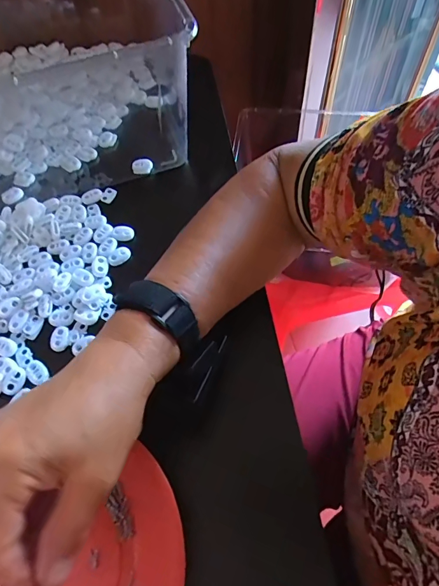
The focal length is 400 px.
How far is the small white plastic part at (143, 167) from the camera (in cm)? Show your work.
Endpoints: (131, 167), (153, 167)
Actual span: about 2.4 cm
Span in pixels = 153 - 131 = 22 px
Distance from the camera = focal length * actual span / span in pixels = 400 * 2.4 / 22 = 43.6 cm
